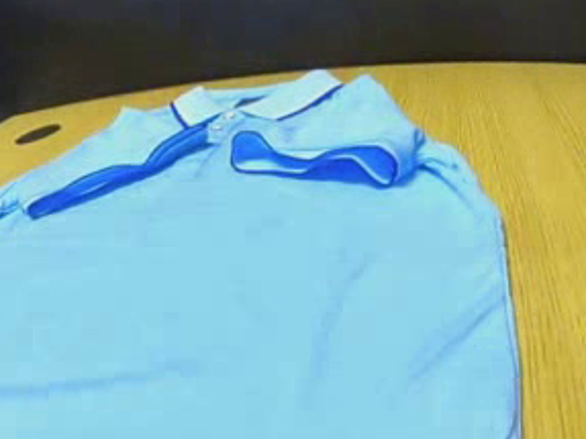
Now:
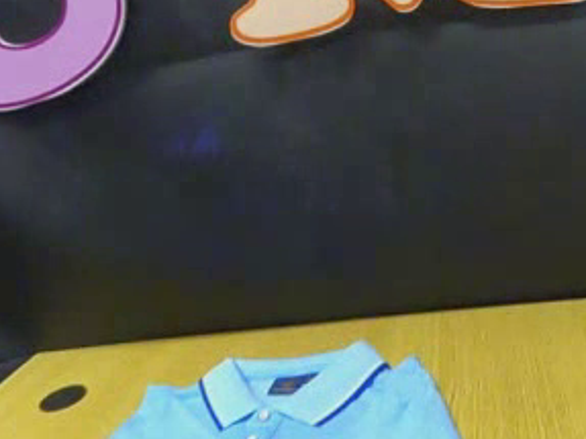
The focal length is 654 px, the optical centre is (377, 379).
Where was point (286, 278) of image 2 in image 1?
[256, 37]
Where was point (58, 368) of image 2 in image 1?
[33, 120]
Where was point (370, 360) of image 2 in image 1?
[329, 82]
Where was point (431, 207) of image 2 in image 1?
out of view
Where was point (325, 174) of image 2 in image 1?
out of view
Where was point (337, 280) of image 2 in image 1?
[303, 39]
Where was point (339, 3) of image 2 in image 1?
out of view
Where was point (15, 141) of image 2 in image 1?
out of view
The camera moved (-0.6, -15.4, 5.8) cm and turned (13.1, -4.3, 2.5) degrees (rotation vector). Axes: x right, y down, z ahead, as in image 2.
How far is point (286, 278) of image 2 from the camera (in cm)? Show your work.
Match in image 1: (256, 37)
Lens distortion: too large to triangulate
Depth by eye ≈ 66.0 cm
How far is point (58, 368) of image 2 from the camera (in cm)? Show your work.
Match in image 1: (33, 120)
Lens distortion: too large to triangulate
Depth by eye ≈ 67.6 cm
